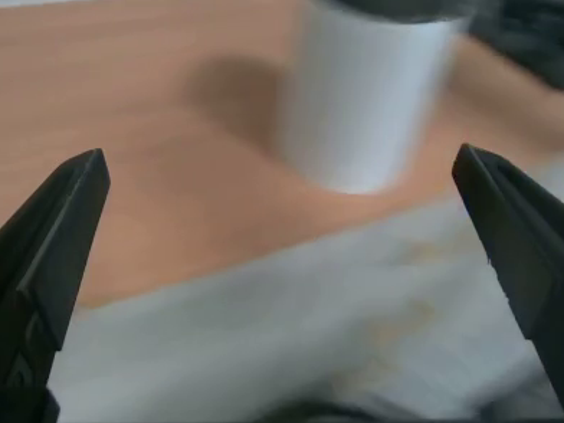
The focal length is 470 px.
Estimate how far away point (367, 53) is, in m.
0.40
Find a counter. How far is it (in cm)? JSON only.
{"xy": [6, 107], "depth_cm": 56.1}
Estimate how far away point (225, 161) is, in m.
0.52
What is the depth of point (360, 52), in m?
0.40
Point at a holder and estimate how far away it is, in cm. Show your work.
Pixel: (366, 76)
Edges: (297, 53), (431, 101)
Size in pixels = √((431 − 297)² + (101 − 53)²) = 142 px
Real size ≈ 13.5 cm
Distance = focal length × real size ÷ size in pixels = 470 × 13.5 ÷ 142 = 44.7 cm
